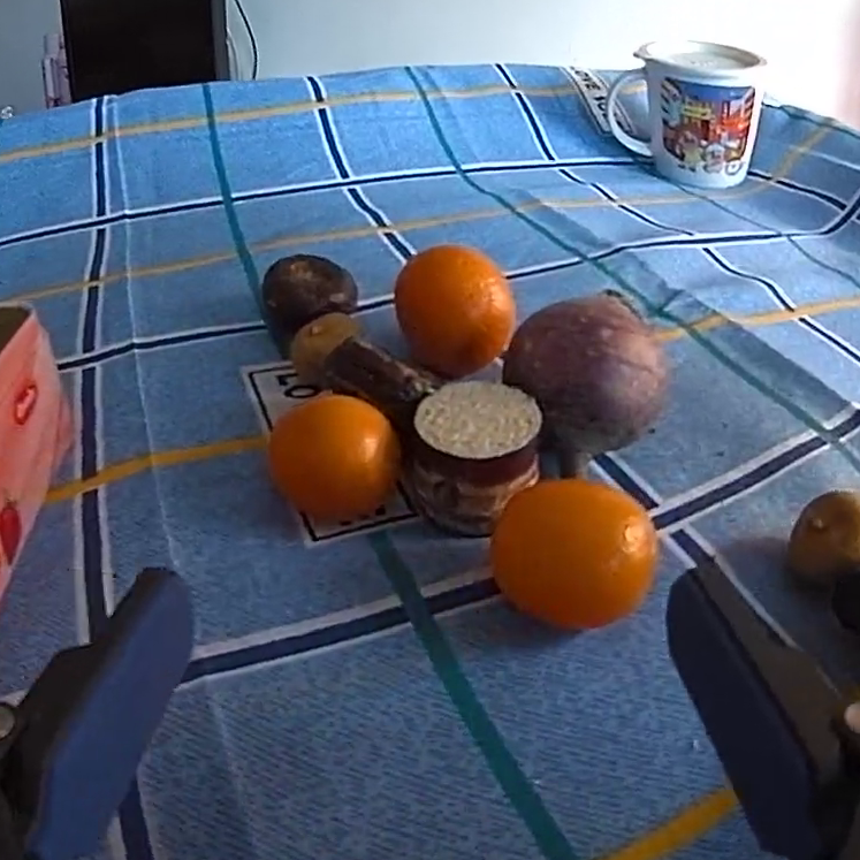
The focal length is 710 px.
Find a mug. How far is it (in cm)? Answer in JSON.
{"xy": [700, 88], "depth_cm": 42.8}
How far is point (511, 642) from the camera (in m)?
0.160
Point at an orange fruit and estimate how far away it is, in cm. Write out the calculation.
Pixel: (572, 545)
Edges: (554, 624), (593, 482)
Size in the image = sqrt((593 - 554)**2 + (624 - 482)**2) = 147 px
Physical size ~ 3.4 cm
Depth = focal length * physical size / size in the image = 710 * 3.4 / 147 = 16.4 cm
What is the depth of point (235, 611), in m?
0.164
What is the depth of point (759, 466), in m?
0.211
